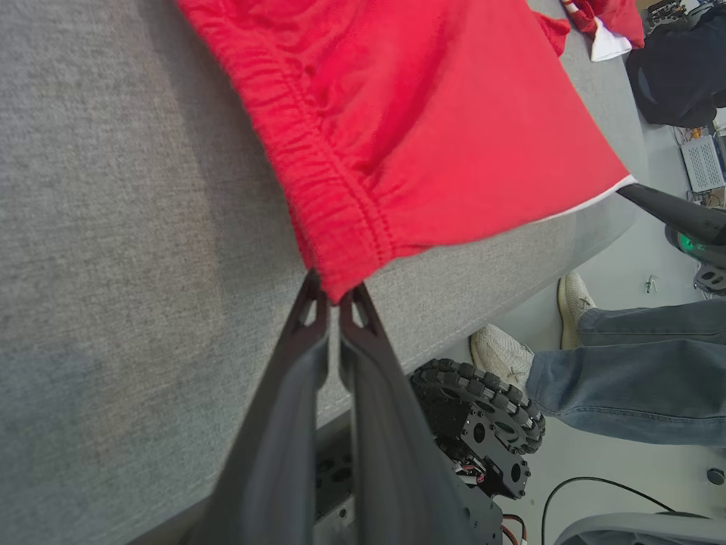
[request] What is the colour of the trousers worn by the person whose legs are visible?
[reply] Greyish blue
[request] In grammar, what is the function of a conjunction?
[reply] A conjunction joins words, phrases, or clauses together.
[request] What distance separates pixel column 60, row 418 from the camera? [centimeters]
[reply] approximately 8.9 cm
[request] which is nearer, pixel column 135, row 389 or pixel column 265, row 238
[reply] pixel column 135, row 389
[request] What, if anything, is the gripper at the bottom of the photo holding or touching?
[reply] The gripper is pinching the gathered edge of a piece of red fabric.
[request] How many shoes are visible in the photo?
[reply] Two
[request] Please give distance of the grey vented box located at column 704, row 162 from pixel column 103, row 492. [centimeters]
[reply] approximately 295.2 cm
